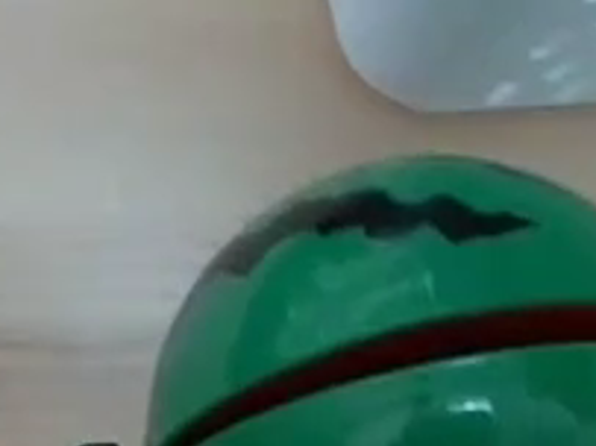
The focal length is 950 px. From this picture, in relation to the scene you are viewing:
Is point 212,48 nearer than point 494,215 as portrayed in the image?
No

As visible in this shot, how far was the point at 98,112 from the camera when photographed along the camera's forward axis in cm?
14.6

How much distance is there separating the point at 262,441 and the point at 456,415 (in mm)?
16

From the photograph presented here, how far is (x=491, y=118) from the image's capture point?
153mm

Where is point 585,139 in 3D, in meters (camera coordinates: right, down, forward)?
(0.047, -0.013, 0.155)

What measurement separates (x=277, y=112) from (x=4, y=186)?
0.042 metres

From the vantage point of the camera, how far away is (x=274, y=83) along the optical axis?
15.1 centimetres

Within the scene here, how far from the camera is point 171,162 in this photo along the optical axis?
14.5 cm

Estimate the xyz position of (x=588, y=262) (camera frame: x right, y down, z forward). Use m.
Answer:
(0.026, 0.004, 0.084)

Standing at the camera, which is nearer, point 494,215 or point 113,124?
point 494,215

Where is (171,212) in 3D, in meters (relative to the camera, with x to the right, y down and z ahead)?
(-0.018, -0.001, 0.142)

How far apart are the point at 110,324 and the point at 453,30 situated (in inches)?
2.45

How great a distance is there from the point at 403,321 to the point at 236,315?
16mm

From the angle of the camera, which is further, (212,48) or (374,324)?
(212,48)

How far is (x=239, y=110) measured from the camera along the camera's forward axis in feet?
0.489

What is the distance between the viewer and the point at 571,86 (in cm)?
13.8

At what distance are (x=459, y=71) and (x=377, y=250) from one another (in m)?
0.054

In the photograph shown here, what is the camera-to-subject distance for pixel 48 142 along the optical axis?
0.143 metres

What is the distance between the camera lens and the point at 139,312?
0.137 metres

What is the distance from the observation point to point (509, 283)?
8.0 cm

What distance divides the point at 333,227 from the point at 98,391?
0.061 meters
